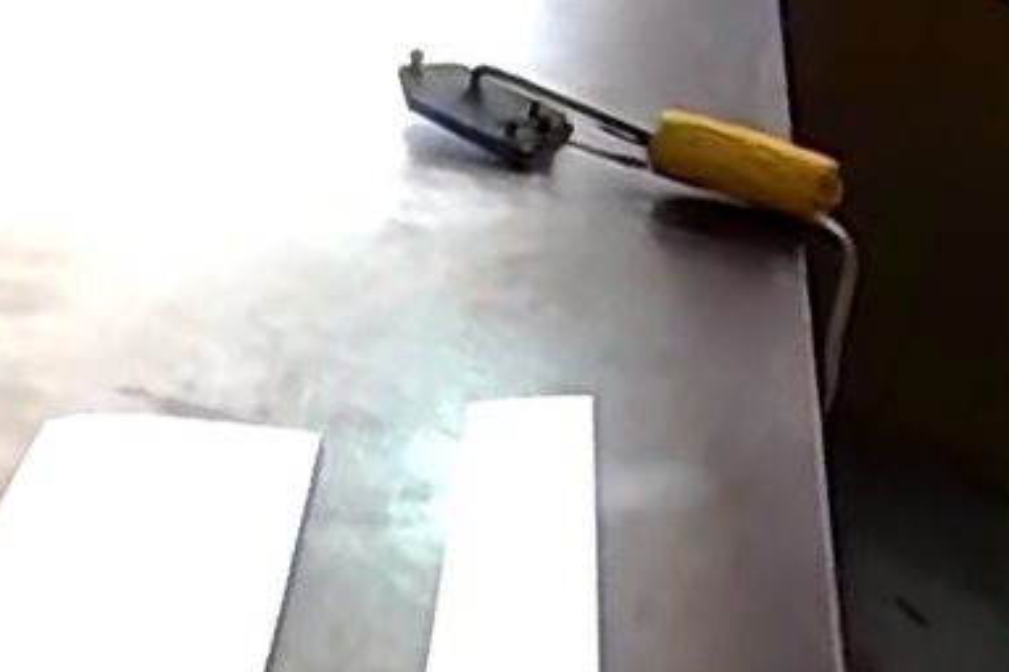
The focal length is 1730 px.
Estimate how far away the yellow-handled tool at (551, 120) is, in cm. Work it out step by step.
Opposite edges: (402, 95), (843, 196)
True size across the line of sight ≈ 26.2 cm
Apparent size = √((843 - 402)² + (196 - 95)²) = 452 px
Distance = focal length · true size / apparent size = 1730 · 26.2 / 452 = 100.3 cm
